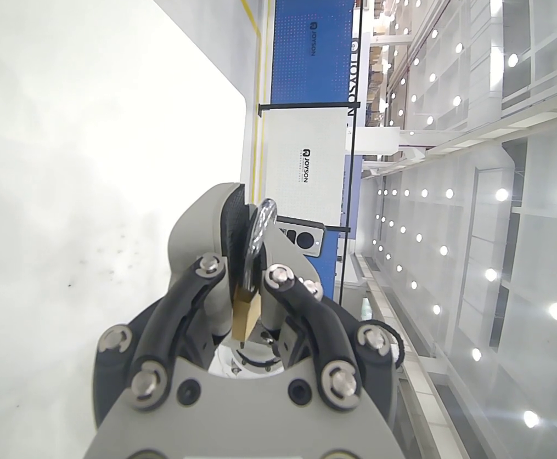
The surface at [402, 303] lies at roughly 780.5 cm from the camera.
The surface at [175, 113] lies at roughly 35.4 cm from the camera.
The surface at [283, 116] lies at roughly 296.0 cm from the camera.
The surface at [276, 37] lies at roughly 278.2 cm from the camera.
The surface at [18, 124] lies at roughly 16.4 cm from the camera.
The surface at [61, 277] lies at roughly 22.4 cm from the camera.
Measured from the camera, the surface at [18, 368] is 19.4 cm away.
